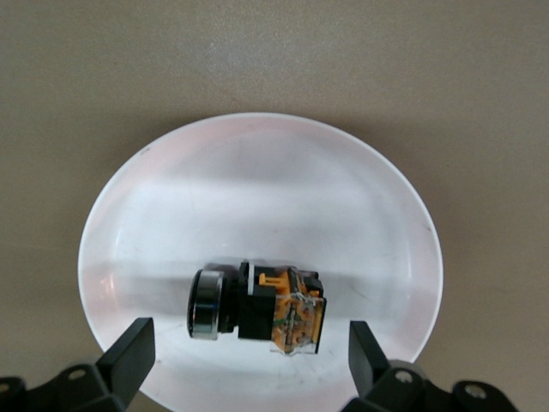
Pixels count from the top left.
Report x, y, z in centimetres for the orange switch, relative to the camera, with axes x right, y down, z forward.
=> (-0.9, 5.0, 15.9)
